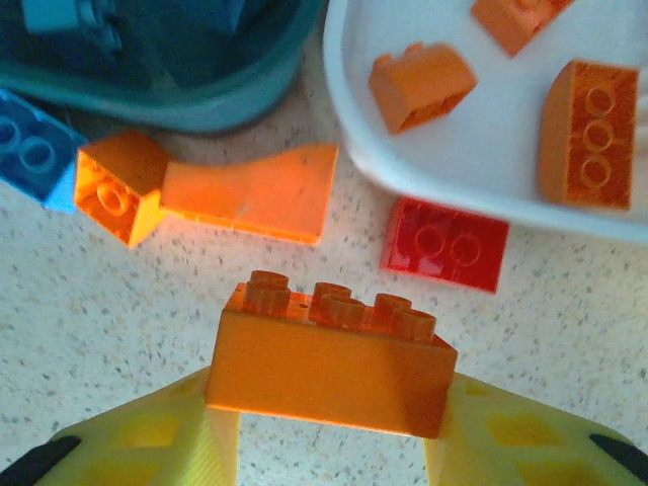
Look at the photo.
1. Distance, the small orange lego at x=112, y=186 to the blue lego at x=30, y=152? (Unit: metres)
Roughly 0.036 m.
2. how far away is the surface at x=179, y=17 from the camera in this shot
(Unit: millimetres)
It's about 180 mm away.
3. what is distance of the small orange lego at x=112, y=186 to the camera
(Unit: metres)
0.158 m, roughly.
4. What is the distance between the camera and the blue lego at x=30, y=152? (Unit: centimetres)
About 15.8 cm.
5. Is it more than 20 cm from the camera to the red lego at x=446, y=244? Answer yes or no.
No.
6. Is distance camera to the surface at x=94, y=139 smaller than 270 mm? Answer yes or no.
Yes.
